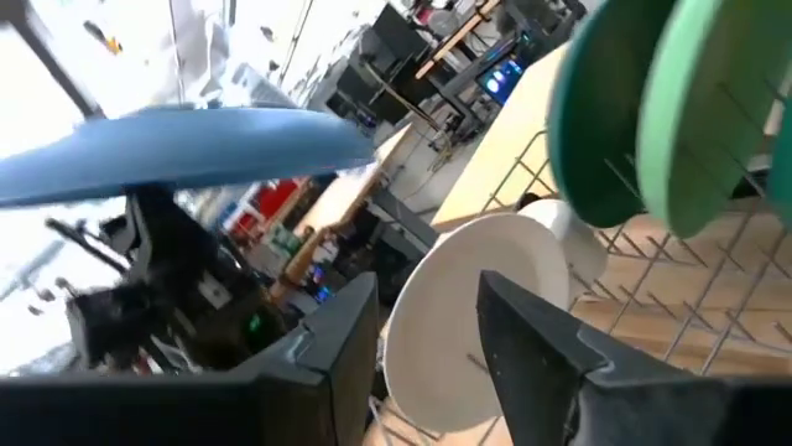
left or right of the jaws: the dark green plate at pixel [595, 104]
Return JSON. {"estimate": "right"}
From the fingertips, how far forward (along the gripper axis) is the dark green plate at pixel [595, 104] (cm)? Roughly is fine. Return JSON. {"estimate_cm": 30}
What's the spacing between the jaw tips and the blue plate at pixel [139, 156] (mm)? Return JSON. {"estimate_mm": 141}
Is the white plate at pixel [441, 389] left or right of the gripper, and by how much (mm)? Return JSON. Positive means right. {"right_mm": 35}
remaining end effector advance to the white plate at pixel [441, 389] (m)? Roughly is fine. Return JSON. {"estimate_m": 0.22}
